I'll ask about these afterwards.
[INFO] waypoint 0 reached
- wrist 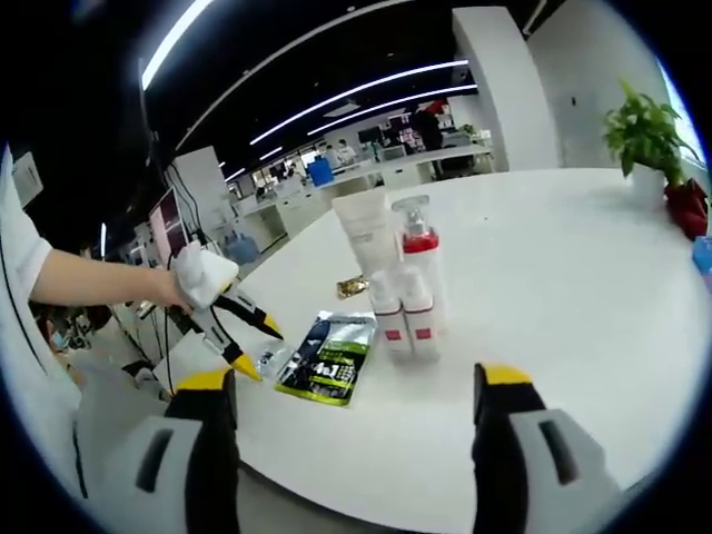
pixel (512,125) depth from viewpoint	1.71 m
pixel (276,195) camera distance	3.31 m
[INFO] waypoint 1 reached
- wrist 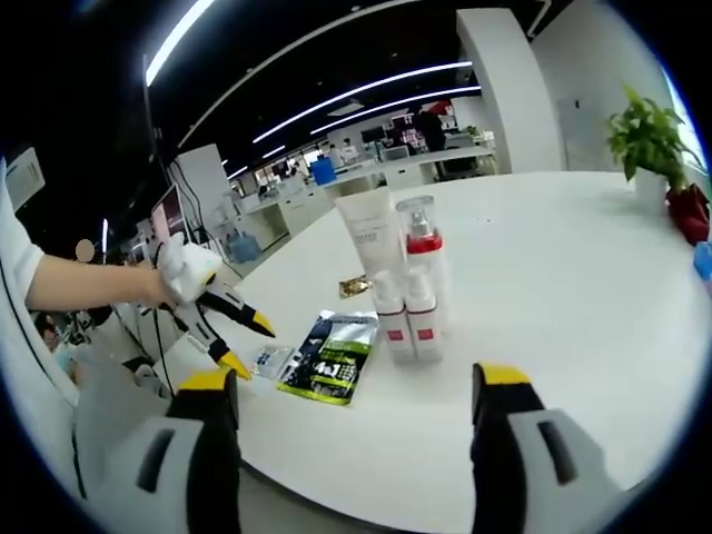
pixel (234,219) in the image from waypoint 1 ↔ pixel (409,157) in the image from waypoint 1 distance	3.02 m
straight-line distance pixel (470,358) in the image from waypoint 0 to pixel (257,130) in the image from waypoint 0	5.65 m
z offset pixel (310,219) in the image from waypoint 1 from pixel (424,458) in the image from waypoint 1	2.80 m
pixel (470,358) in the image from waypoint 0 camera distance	0.22 m
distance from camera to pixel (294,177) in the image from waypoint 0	3.04 m
